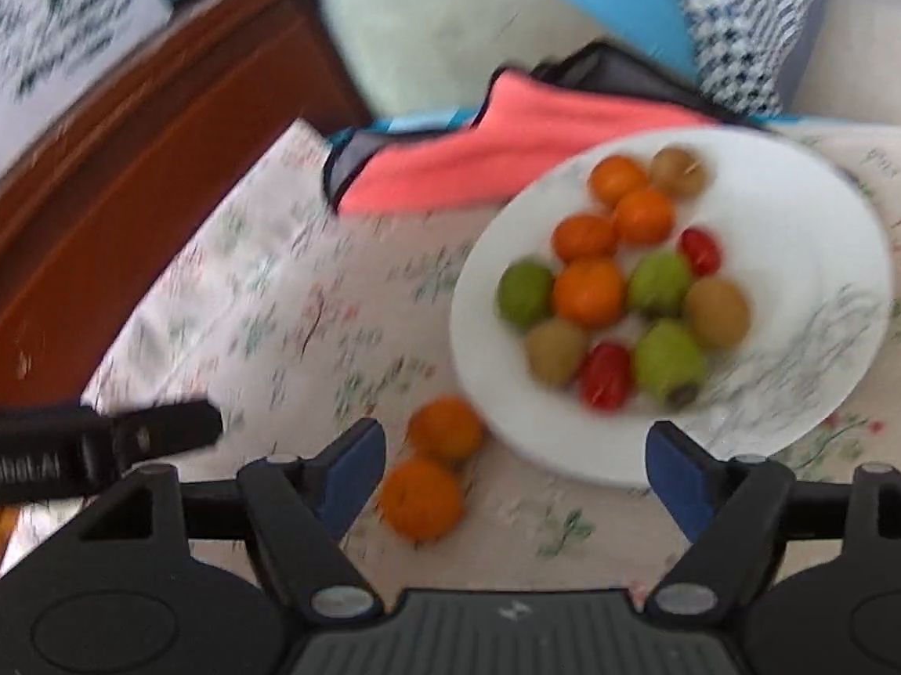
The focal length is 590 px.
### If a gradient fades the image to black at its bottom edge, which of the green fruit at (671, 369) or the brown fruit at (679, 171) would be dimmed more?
The green fruit

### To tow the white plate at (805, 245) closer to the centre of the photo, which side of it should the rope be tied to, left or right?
Left

